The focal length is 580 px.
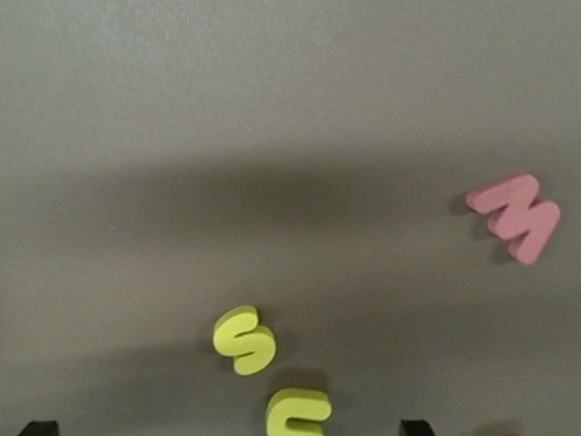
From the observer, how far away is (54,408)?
220 millimetres

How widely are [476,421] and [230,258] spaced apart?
0.412 ft

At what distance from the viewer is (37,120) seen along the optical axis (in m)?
0.196

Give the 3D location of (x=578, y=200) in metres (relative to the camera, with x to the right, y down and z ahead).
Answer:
(0.111, -0.007, 0.225)

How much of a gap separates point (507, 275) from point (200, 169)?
12.6 centimetres

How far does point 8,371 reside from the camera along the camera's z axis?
21.5cm

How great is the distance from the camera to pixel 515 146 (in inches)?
8.56

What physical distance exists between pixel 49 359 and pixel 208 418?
66mm

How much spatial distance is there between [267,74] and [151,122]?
44 mm

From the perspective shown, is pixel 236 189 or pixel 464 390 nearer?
pixel 236 189

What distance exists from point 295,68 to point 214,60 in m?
0.029

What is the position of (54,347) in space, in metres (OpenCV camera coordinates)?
(-0.090, 0.049, 0.215)

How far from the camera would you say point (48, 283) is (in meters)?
0.209

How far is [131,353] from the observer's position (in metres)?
0.219

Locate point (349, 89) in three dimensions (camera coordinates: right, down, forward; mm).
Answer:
(21, -46, 206)

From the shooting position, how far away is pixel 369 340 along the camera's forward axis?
9.02 inches

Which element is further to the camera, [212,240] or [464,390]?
[464,390]

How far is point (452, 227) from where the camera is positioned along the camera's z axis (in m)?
0.222

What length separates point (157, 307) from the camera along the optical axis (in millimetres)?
216

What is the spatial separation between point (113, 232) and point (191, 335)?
50 millimetres
